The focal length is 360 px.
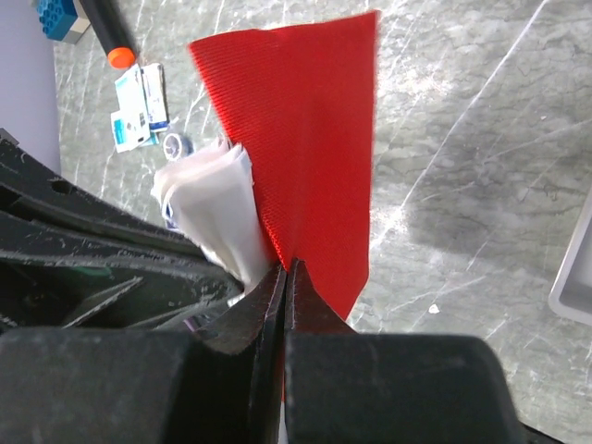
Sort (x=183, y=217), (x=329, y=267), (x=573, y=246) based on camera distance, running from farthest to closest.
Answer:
(x=573, y=246), (x=329, y=267), (x=183, y=217)

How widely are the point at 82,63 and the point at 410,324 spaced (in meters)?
0.606

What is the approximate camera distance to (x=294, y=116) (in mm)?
127

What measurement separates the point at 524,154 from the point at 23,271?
1.042ft

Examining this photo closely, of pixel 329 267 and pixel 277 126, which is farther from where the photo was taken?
pixel 329 267

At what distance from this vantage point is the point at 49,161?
0.673 meters

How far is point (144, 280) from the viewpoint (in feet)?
0.442

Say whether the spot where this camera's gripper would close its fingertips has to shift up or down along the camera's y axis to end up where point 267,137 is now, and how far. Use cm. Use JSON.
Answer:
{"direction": "up", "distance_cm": 4.5}

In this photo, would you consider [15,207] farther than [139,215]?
No

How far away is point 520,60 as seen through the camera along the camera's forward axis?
0.267 metres

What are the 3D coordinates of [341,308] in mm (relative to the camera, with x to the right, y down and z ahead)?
(21, 48, 198)

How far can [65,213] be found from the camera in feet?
0.448

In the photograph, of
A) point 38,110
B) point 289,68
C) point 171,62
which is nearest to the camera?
point 289,68

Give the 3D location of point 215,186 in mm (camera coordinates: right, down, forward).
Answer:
(-25, -10, 105)

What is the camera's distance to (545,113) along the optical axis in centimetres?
26.4

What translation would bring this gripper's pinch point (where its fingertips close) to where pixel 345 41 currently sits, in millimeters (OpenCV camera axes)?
(23, -93, 2)

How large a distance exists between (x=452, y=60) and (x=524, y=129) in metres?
0.078

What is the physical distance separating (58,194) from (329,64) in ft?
0.387

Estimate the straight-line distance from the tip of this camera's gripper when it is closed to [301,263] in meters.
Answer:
0.016

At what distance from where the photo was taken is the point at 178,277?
0.132 metres

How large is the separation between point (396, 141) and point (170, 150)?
0.305 metres

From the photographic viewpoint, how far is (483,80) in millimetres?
281

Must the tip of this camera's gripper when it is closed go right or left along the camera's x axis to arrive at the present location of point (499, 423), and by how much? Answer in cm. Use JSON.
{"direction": "right", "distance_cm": 2.1}

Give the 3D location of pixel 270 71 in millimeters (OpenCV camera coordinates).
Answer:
(-10, -48, 118)

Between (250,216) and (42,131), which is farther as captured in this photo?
(42,131)

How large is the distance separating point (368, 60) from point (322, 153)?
54 millimetres

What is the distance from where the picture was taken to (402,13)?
0.304 meters
